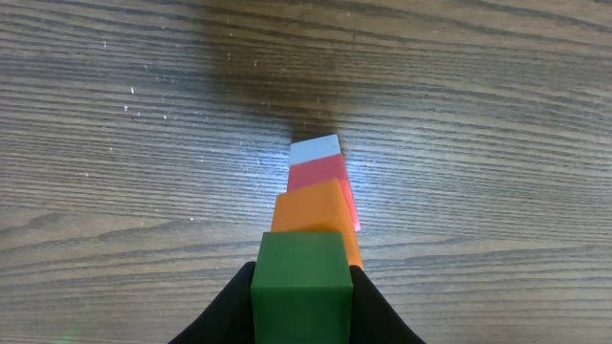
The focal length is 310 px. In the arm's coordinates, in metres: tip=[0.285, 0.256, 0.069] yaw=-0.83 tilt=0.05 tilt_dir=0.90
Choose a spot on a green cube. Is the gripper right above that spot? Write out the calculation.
Green cube: pixel (298, 263)
Where the gripper would land: (305, 271)
Error right in the image ≈ -0.003 m
Error up in the image ≈ 0.012 m
Image right, in the arm's axes = (cos(yaw), sin(yaw)) = (cos(-0.83), sin(-0.83)) = (0.675, -0.738)
Image up, in the arm's axes = (-sin(yaw), cos(yaw)) = (0.738, 0.675)
Move = error right × image right + error up × image up = -0.003 × (0.675, -0.738) + 0.012 × (0.738, 0.675) = (0.007, 0.010) m
Target = tip + move = (0.285, 0.256) + (0.007, 0.010) = (0.292, 0.266) m
Length of the move = √(0.007² + 0.010²) = 0.012 m
Lined up (within 0.02 m)? 0.012 < 0.02, so yes
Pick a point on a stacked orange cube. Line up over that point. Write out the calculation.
Stacked orange cube: pixel (311, 212)
Where the gripper would land: (305, 271)
Error right in the image ≈ 0.001 m
Error up in the image ≈ 0.013 m
Image right, in the arm's axes = (cos(yaw), sin(yaw)) = (cos(-0.83), sin(-0.83)) = (0.675, -0.738)
Image up, in the arm's axes = (-sin(yaw), cos(yaw)) = (0.738, 0.675)
Move = error right × image right + error up × image up = 0.001 × (0.675, -0.738) + 0.013 × (0.738, 0.675) = (0.010, 0.008) m
Target = tip + move = (0.285, 0.256) + (0.010, 0.008) = (0.295, 0.264) m
Length of the move = √(0.010² + 0.008²) = 0.013 m
Lined up before moving (within 0.02 m)? 0.013 < 0.02, so yes
